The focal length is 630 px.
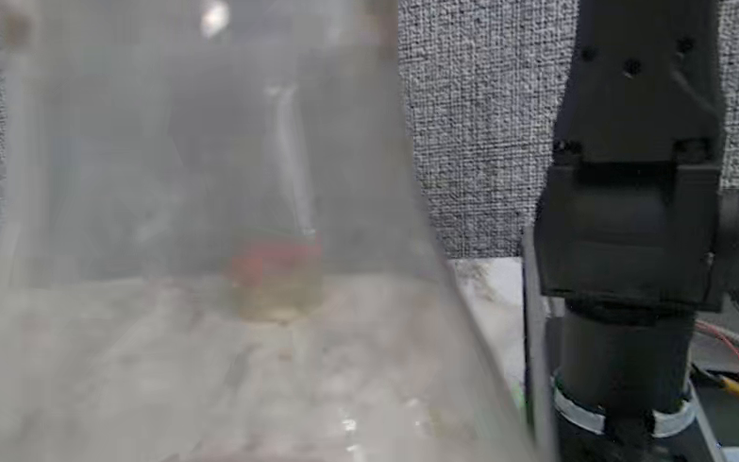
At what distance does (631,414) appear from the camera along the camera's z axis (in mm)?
364

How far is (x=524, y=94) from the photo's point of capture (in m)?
0.637

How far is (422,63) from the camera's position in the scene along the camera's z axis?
0.641m

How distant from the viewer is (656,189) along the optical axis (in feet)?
1.011

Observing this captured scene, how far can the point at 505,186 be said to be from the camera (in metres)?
0.664

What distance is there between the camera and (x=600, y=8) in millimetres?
297

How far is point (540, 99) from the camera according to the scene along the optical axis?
636 mm

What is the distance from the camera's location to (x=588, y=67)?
0.305 metres

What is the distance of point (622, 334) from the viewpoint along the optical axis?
348 millimetres

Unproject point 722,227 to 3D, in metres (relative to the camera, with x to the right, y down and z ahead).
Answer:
(0.147, 0.001, 0.308)

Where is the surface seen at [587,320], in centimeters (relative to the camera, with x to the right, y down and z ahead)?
(11.0, 4.6, 35.5)
